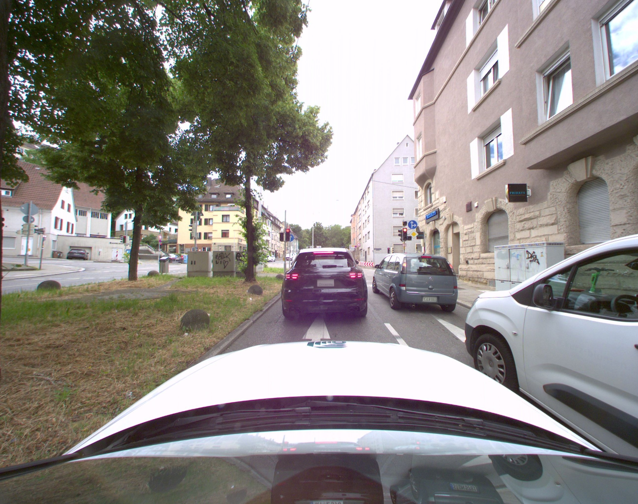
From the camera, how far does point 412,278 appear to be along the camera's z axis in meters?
6.23

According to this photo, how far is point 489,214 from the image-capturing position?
34.0ft

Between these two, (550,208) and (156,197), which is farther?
(156,197)

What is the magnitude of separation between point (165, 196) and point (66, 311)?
553 cm

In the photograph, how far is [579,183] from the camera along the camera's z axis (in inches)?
260

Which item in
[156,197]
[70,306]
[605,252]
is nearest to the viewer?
[605,252]

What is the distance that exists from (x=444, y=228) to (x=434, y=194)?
8.35 feet

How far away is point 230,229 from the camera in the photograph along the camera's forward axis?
155ft

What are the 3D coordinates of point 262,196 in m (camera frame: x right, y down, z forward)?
(-2.60, -2.28, 10.15)

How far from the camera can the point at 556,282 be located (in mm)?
2073

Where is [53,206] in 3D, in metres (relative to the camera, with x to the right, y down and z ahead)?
(-35.64, -5.71, 31.45)

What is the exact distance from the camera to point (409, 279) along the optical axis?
6237mm

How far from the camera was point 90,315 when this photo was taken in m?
4.43

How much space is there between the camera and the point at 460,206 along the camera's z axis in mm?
12271

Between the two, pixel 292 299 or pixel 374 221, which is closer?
pixel 292 299

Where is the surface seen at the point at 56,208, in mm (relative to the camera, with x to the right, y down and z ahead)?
(-36227, -5684, 32419)

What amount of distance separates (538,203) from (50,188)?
51497mm

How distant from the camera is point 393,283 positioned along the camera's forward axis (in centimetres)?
651

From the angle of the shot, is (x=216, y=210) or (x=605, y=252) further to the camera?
(x=216, y=210)

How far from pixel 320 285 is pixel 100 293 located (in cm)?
726

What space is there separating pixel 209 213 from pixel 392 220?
124 ft

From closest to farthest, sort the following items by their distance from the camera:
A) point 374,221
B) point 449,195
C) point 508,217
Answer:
point 508,217
point 449,195
point 374,221

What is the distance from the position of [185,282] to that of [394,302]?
322 inches
